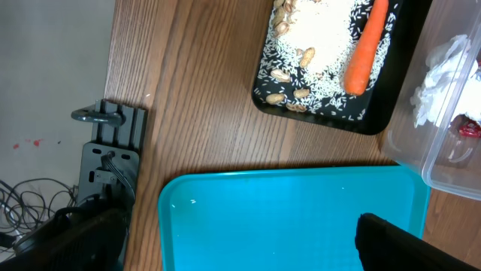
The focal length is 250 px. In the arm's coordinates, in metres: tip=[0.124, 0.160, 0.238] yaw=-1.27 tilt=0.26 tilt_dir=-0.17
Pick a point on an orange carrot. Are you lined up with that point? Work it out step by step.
Orange carrot: pixel (358, 72)
Spot straight below the gripper: (219, 120)
Gap right in the image: about 0.175 m
Gap up in the image: about 0.066 m
Image right, in the arm's axes = (cos(yaw), sin(yaw)) = (cos(-1.27), sin(-1.27)) = (0.296, -0.955)
Image up, in the arm's axes = (-sin(yaw), cos(yaw)) = (0.955, 0.296)
Move = gap right * image right + gap up * image up = 0.175 * (0.296, -0.955) + 0.066 * (0.955, 0.296) = (0.115, -0.148) m
Goal = tip + move = (0.124, 0.160) + (0.115, -0.148) = (0.239, 0.012) m
Distance to move = sqrt(0.115^2 + (-0.148)^2) = 0.187 m
Lined up (within 0.02 m)? 0.187 >= 0.02, so no
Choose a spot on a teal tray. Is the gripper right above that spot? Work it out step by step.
Teal tray: pixel (263, 220)
Spot straight below the gripper: (219, 120)
Gap right in the image: about 0.067 m
Gap up in the image: about -0.157 m
Image right, in the arm's axes = (cos(yaw), sin(yaw)) = (cos(-1.27), sin(-1.27)) = (0.296, -0.955)
Image up, in the arm's axes = (-sin(yaw), cos(yaw)) = (0.955, 0.296)
Move = gap right * image right + gap up * image up = 0.067 * (0.296, -0.955) + (-0.157) * (0.955, 0.296) = (-0.130, -0.110) m
Goal = tip + move = (0.124, 0.160) + (-0.130, -0.110) = (-0.006, 0.050) m
Distance to move = sqrt((-0.130)^2 + (-0.110)^2) = 0.170 m
Lined up (within 0.02 m)? 0.170 >= 0.02, so no
